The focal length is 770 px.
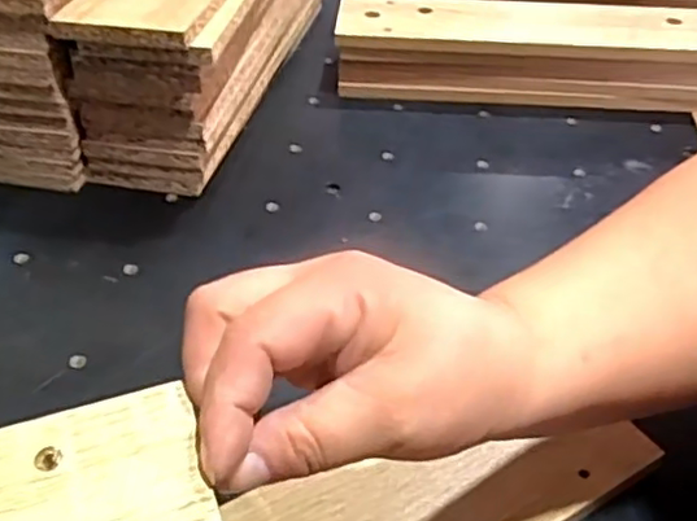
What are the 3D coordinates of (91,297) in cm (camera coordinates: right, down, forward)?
(-16.2, 2.3, 49.2)

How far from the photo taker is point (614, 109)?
675 mm

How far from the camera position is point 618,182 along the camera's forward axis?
1.920 ft

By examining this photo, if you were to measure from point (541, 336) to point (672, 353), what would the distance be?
0.183ft

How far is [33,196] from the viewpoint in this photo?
22.64 inches

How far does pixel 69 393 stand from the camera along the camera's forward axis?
431mm

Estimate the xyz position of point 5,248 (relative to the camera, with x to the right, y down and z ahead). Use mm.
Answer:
(-231, -9, 527)

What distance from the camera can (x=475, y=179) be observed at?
1.943 ft

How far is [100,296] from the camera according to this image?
49.3 cm

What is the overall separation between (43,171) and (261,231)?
0.17 metres

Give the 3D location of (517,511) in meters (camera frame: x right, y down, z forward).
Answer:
(0.078, 0.116, 0.359)

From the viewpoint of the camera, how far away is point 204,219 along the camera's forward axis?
1.799ft

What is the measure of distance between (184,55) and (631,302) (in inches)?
13.13

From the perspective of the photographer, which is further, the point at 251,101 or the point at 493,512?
the point at 251,101

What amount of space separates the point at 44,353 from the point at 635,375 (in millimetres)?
331

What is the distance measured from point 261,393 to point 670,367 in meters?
0.15

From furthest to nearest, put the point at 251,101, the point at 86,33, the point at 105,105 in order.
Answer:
1. the point at 251,101
2. the point at 105,105
3. the point at 86,33

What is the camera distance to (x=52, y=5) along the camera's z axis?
1.615 feet

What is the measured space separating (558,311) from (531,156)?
36.6 cm

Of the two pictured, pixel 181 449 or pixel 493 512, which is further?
pixel 493 512

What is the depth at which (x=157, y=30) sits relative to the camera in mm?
481

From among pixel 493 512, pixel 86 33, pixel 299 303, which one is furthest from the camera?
pixel 86 33

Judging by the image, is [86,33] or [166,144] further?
[166,144]
